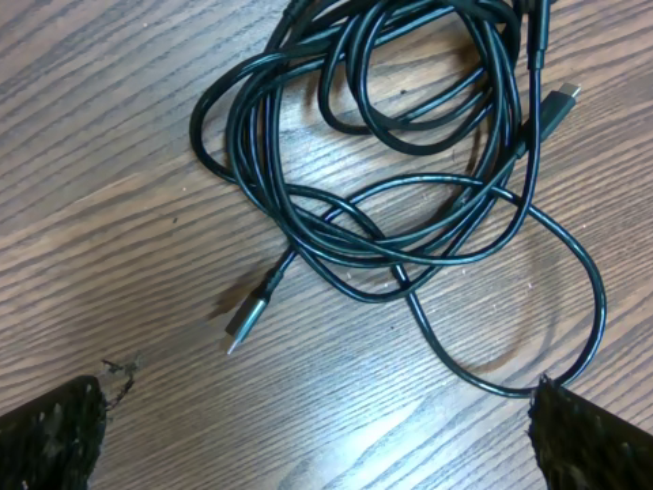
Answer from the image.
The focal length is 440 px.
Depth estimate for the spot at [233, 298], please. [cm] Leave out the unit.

21.1

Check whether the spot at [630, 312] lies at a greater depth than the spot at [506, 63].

yep

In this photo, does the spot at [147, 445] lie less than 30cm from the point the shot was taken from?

yep

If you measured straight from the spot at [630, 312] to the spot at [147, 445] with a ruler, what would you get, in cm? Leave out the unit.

26.8

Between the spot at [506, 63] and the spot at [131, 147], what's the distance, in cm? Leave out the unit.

16.7

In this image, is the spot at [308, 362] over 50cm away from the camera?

nope

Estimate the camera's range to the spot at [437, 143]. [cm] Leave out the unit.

20.4

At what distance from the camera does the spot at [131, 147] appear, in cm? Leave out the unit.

19.3

